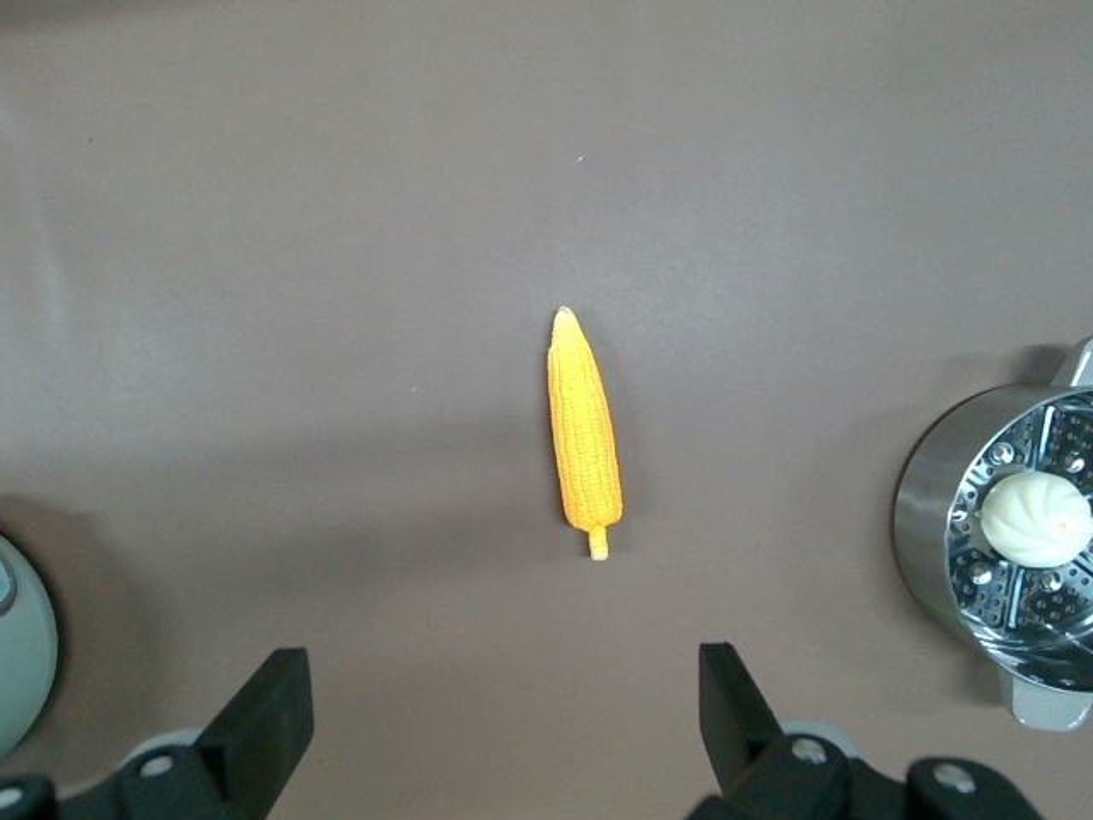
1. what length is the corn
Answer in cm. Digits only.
20.7
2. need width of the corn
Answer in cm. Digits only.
4.6
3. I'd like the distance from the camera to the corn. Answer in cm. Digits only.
52.0
